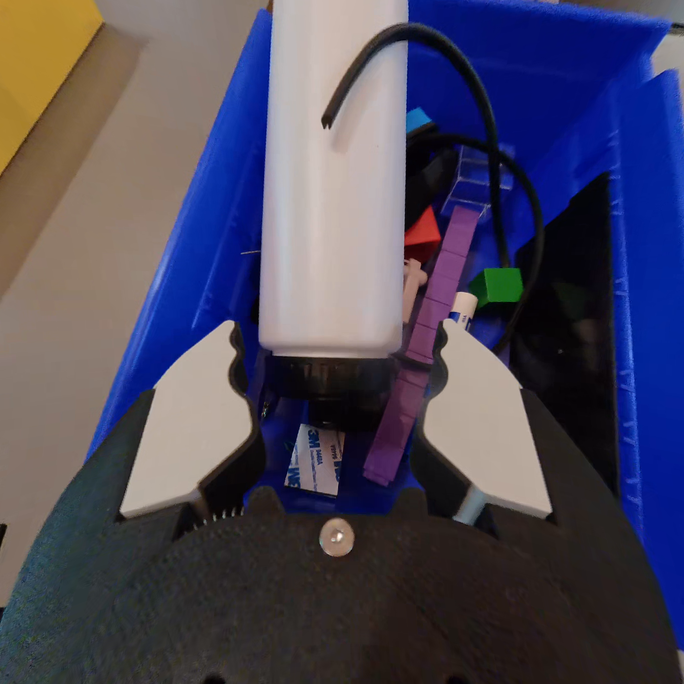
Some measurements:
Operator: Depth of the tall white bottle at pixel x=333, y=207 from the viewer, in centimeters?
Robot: 12.0 cm
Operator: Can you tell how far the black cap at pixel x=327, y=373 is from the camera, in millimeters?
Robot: 120 mm
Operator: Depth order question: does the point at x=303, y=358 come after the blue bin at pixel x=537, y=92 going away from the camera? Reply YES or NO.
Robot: NO
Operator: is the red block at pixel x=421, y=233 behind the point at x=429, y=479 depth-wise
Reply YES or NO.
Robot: YES
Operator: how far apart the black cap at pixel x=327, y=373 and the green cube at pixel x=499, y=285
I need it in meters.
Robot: 0.146 m
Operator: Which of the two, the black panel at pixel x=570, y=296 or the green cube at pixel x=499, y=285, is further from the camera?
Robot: the green cube
